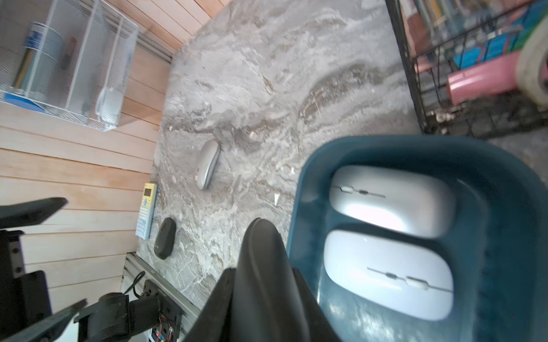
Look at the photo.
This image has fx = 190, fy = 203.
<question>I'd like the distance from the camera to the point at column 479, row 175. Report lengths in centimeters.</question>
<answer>15.4</answer>
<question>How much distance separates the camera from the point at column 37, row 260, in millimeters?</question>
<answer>532</answer>
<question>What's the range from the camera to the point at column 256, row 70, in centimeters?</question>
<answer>39.2</answer>
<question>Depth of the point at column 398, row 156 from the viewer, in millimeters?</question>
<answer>184</answer>
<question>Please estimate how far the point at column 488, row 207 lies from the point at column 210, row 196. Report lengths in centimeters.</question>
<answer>40.4</answer>
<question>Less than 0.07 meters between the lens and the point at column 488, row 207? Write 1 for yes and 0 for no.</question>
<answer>0</answer>
